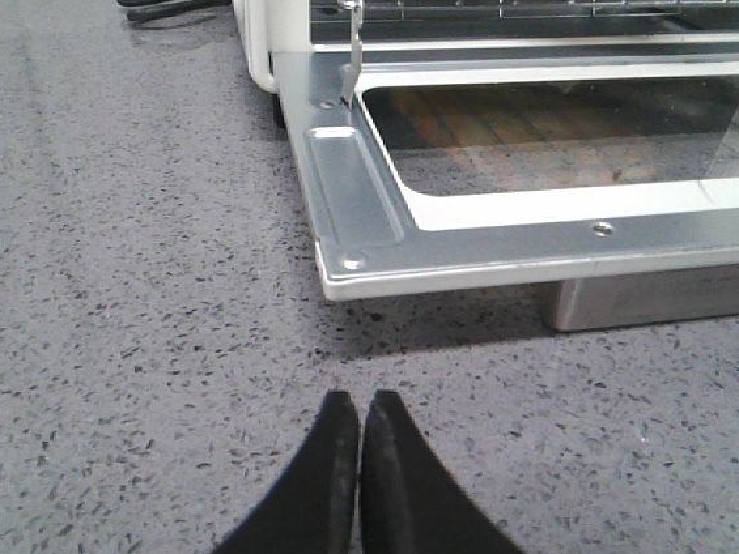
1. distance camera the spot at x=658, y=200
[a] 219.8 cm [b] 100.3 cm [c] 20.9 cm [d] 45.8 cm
[c] 20.9 cm
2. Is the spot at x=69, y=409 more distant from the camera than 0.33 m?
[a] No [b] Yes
[a] No
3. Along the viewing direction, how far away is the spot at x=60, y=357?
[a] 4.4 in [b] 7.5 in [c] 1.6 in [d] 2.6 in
[b] 7.5 in
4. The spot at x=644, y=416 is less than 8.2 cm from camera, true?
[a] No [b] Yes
[a] No
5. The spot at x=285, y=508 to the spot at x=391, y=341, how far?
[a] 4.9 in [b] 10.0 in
[a] 4.9 in
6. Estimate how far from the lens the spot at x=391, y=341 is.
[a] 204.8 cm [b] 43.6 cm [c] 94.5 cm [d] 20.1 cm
[d] 20.1 cm
